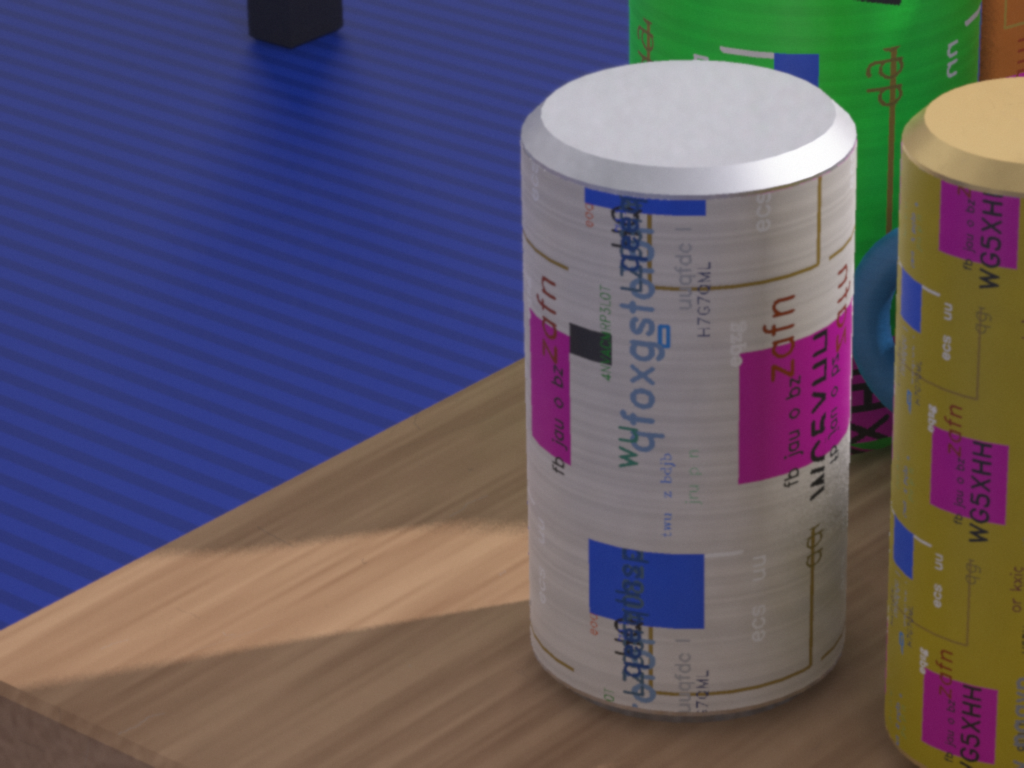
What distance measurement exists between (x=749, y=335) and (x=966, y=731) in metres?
0.088

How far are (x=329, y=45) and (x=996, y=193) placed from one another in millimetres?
2400

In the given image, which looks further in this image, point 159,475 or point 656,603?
point 159,475

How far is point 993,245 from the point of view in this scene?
650mm

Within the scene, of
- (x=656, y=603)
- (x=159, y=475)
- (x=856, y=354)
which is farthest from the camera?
(x=159, y=475)

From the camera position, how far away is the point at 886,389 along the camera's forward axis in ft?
2.655

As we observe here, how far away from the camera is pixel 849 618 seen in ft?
2.523

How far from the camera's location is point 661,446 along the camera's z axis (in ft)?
2.298

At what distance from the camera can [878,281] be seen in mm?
799

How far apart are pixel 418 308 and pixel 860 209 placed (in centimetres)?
173.3

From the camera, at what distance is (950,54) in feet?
2.635

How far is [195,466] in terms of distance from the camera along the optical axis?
2.316 meters

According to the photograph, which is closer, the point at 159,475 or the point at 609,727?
the point at 609,727

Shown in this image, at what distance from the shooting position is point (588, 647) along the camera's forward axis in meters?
0.728

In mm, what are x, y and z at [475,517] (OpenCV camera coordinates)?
(-8, 30, 814)

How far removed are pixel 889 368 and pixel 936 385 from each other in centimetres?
13.8

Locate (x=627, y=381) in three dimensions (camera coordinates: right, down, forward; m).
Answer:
(0.022, 0.000, 0.697)

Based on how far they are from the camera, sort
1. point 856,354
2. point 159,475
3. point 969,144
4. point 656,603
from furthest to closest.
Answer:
point 159,475, point 856,354, point 656,603, point 969,144

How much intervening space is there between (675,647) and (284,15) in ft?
7.603

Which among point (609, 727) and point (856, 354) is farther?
point (856, 354)

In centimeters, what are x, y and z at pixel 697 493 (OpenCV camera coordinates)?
(3.6, 2.1, 70.4)

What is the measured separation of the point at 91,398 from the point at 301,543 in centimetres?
162.3

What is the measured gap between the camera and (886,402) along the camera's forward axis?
0.811 meters
